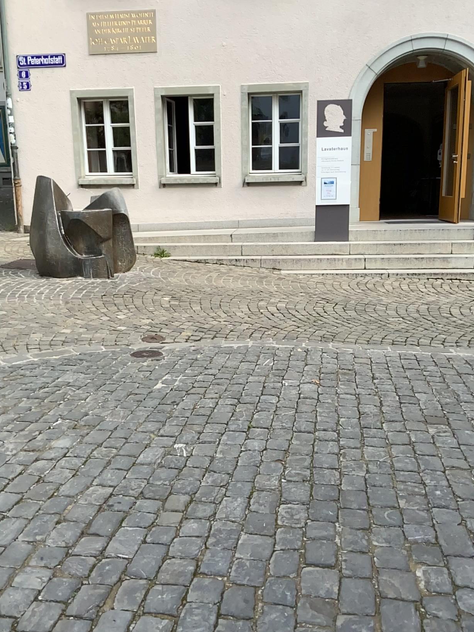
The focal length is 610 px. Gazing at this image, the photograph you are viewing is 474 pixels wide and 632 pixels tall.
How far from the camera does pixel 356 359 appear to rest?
475cm

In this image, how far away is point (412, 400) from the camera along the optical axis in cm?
391

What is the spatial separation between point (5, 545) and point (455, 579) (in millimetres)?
1639

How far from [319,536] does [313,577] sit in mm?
257

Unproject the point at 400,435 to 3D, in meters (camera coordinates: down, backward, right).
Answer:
(0.65, -3.36, 0.89)

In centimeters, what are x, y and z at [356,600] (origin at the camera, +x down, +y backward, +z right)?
(93, -201, 39)

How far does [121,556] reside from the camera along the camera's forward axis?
7.31ft

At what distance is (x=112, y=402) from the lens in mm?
3798

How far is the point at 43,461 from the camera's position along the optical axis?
298 cm

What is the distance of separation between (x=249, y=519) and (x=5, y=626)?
38.4 inches

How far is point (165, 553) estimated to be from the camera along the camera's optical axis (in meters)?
2.24

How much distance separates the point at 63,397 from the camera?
12.8ft

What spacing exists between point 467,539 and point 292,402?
5.18ft

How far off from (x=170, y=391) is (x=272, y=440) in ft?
3.34

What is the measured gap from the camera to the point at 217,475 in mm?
2850

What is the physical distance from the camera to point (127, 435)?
3306mm

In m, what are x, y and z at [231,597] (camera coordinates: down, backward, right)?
(0.93, -2.02, -0.02)
